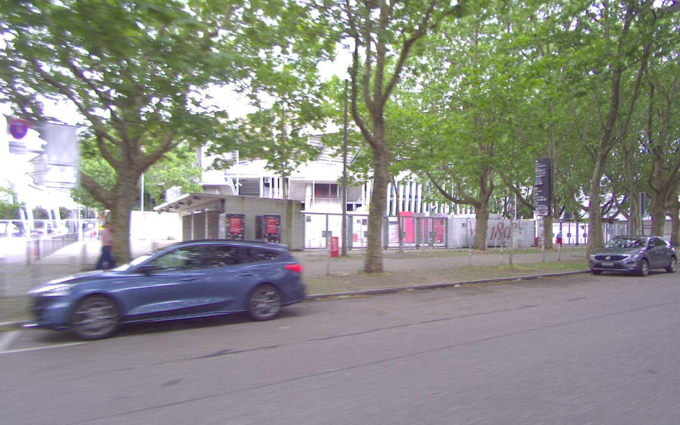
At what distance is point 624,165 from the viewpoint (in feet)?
135

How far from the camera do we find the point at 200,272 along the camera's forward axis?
653 cm

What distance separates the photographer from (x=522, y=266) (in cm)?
1656

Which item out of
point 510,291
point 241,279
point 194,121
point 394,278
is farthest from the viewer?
point 394,278

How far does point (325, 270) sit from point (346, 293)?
3.37m

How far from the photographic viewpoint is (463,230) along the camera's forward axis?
114ft

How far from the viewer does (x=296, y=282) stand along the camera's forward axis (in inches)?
296

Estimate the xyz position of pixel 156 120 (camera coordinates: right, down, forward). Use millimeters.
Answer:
(-5443, -2621, 11406)

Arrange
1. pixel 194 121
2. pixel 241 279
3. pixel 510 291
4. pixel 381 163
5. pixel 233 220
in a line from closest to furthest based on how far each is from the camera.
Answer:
pixel 241 279, pixel 194 121, pixel 510 291, pixel 381 163, pixel 233 220

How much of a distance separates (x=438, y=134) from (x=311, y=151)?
11.2m

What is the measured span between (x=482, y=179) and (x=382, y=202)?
53.7 ft

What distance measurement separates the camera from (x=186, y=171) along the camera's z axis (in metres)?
65.9

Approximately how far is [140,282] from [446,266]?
12288 mm

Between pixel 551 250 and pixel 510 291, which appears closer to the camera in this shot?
pixel 510 291

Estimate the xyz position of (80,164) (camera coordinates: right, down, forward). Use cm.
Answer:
(-534, -94, 783)

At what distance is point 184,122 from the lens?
966 centimetres

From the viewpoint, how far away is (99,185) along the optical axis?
14972mm

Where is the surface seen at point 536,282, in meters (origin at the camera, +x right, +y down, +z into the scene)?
(6.11, 2.08, 12.23)

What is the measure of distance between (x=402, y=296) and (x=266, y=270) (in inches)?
152

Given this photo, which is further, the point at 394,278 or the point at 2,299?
the point at 394,278

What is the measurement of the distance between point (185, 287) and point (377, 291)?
5489 millimetres

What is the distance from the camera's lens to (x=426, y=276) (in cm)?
1273

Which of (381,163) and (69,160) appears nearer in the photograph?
(69,160)
